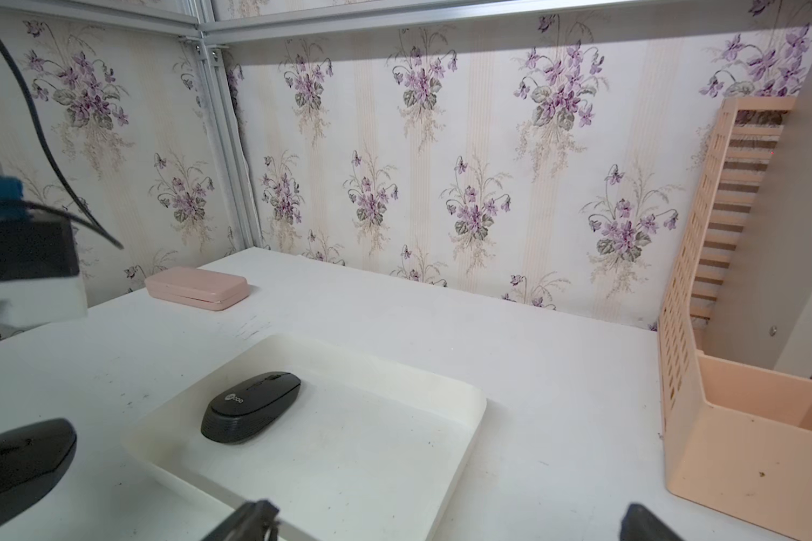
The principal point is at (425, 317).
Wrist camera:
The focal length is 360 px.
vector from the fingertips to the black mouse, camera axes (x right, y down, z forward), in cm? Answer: -17.8, 3.0, 25.2
